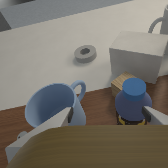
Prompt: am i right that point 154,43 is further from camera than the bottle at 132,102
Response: Yes.

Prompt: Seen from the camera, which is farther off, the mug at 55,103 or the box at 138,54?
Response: The mug.

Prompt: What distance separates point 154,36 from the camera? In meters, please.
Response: Roughly 0.280 meters.

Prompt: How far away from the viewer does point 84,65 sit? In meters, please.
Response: Roughly 0.396 meters.

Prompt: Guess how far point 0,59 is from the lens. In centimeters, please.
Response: Roughly 52.5 centimeters.

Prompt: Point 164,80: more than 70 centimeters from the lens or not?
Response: No.

